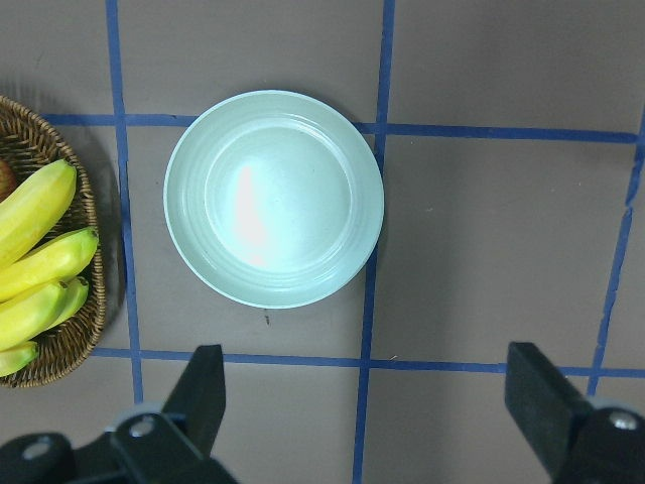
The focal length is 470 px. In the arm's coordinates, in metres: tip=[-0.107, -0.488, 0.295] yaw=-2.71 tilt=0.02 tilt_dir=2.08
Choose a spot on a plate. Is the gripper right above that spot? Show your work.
Plate: pixel (274, 186)
Spot straight below the gripper: (349, 211)
Error right in the picture: about -0.070 m
Error up in the picture: about 0.025 m
Picture right, in the arm's axes = (cos(yaw), sin(yaw)) = (cos(-2.71), sin(-2.71)) = (-0.908, -0.418)
Picture up, in the arm's axes = (-sin(yaw), cos(yaw)) = (0.418, -0.908)
Move = error right * picture right + error up * picture up = -0.070 * (-0.908, -0.418) + 0.025 * (0.418, -0.908) = (0.074, 0.007) m
New position = tip + move = (-0.107, -0.488) + (0.074, 0.007) = (-0.033, -0.481) m
Distance to move = sqrt(0.074^2 + 0.007^2) = 0.074 m
Lined up (within 0.02 m)? 0.074 >= 0.02, so no
